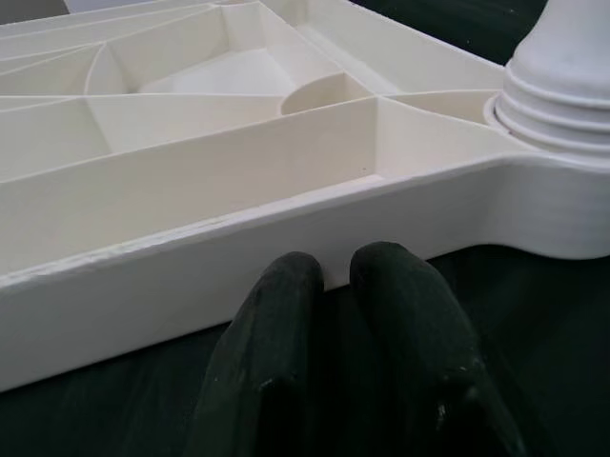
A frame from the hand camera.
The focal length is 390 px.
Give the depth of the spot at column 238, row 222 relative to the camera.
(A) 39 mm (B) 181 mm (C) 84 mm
(C)
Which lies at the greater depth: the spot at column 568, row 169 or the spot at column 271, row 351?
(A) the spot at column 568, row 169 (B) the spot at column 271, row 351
(A)
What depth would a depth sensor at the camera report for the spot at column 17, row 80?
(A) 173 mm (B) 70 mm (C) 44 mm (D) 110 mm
(A)
